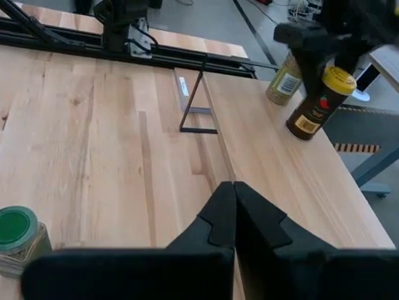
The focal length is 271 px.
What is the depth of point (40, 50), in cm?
59.0
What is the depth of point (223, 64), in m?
0.768
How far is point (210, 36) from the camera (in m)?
2.628
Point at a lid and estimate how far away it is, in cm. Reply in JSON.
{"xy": [332, 86], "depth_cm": 35.9}
